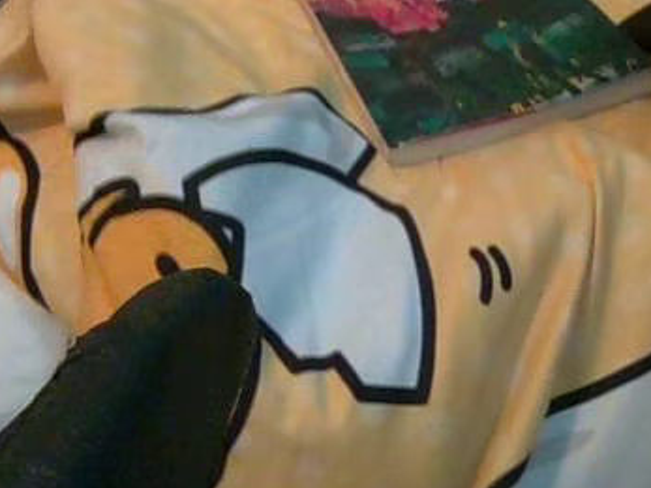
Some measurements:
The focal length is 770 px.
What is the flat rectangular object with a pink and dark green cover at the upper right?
Book
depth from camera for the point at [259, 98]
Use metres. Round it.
Estimated at 0.34 m.
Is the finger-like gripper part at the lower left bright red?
Black
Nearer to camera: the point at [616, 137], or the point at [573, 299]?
The point at [573, 299] is the nearer one.
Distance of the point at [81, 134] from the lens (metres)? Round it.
The point at [81, 134] sits about 0.32 m away.
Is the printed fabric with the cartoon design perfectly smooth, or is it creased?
Somewhat creased
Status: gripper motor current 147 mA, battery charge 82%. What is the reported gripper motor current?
The reported gripper motor current is 147 mA.
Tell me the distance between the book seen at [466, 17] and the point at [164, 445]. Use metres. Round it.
Somewhere around 0.38 m.
